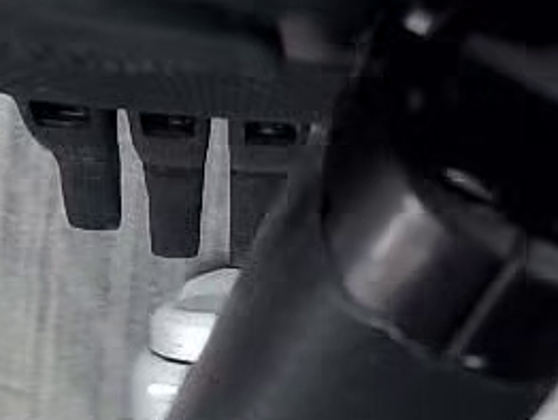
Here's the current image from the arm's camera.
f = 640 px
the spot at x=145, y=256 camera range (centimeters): 57.5
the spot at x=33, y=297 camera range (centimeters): 55.7
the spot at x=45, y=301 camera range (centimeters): 55.7
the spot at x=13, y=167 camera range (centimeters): 57.6
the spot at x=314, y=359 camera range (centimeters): 5.5
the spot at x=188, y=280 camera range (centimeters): 56.9
